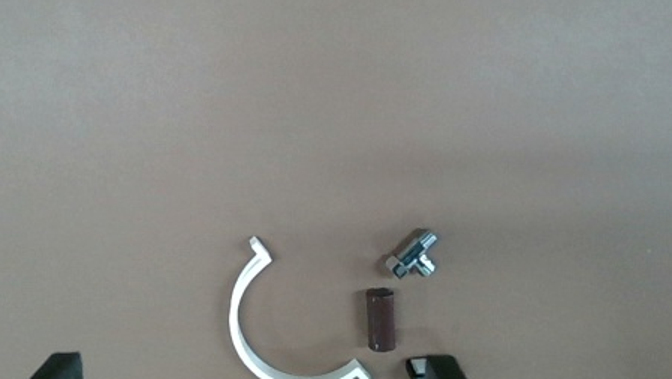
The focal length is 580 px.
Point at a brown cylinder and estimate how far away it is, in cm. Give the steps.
Location: (380, 300)
Opposite edges: (378, 287), (382, 350)
Apparent span = sqrt((382 - 378)^2 + (350 - 287)^2) = 63 px
True span ≈ 6.5 cm
Distance = focal length * true span / apparent span = 580 * 6.5 / 63 = 59.8 cm
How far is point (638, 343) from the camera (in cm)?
65.1
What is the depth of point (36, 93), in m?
0.587
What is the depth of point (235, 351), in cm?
62.6
